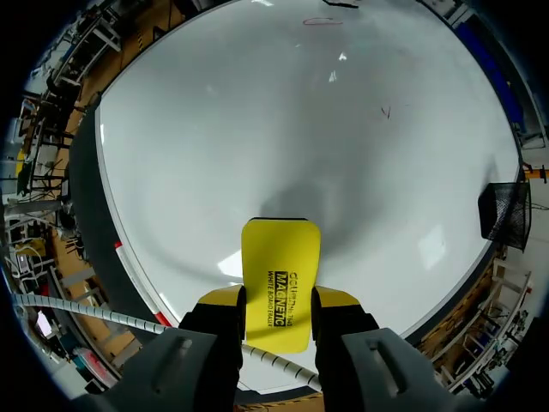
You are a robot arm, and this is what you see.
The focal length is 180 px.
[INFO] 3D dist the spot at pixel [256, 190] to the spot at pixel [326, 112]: 9.8 centimeters
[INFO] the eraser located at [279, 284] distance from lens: 10.7 centimeters
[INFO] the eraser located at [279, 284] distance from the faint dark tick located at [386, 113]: 18.7 centimeters
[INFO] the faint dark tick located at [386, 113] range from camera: 14.3 centimeters
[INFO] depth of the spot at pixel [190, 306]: 16.6 centimeters
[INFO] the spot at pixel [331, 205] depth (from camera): 15.3 centimeters
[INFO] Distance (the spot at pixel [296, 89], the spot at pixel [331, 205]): 11.6 centimeters
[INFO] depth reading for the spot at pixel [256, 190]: 15.5 centimeters
